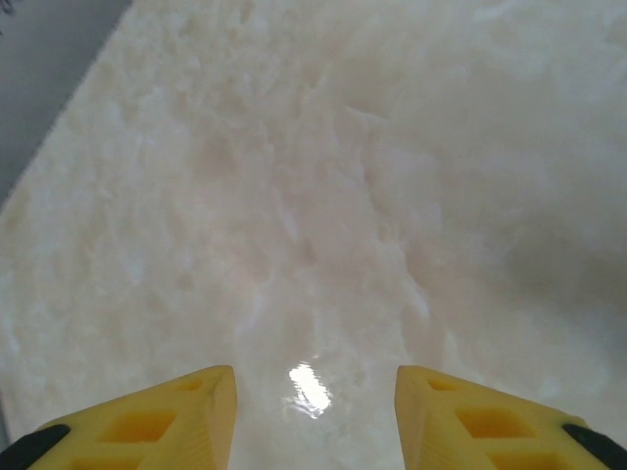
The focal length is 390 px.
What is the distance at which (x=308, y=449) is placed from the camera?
0.538 feet

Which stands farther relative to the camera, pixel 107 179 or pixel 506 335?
pixel 107 179

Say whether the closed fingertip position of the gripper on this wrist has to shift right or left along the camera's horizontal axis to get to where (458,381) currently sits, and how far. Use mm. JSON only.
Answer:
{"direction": "right", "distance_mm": 30}

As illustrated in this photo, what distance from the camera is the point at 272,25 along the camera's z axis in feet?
0.68

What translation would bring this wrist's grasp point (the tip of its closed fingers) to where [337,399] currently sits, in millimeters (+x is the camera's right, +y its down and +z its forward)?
(9, 32, 67)

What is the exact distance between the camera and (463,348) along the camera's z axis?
5.49 inches

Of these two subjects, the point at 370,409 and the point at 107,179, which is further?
the point at 107,179

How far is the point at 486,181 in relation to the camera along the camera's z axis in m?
0.14

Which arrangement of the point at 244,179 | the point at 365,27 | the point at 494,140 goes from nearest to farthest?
the point at 494,140 < the point at 365,27 < the point at 244,179

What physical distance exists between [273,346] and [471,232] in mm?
100

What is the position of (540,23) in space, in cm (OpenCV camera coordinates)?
(8.4, -8.0, 14.1)

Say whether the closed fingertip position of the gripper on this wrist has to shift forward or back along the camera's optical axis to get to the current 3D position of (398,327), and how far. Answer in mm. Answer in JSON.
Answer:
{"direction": "forward", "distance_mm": 59}

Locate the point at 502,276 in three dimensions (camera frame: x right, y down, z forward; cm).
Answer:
(6.7, 1.3, 13.6)

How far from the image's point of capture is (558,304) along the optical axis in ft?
0.42

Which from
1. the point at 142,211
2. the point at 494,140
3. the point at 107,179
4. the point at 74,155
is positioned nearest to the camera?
the point at 494,140

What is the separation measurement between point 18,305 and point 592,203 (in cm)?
37.5

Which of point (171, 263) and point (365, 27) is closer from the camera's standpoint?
point (365, 27)

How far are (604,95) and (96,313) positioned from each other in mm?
286

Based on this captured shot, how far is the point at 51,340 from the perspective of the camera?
0.27m

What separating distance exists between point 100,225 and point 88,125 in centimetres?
8.3

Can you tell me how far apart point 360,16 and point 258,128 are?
0.07m

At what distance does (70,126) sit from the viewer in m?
0.30

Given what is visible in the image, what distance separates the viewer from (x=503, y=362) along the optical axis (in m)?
0.13

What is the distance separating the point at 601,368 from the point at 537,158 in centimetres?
7.2

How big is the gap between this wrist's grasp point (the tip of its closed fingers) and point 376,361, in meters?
0.07

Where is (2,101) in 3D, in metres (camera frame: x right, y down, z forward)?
(-0.275, -0.122, 0.337)

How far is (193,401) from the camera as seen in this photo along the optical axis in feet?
0.24
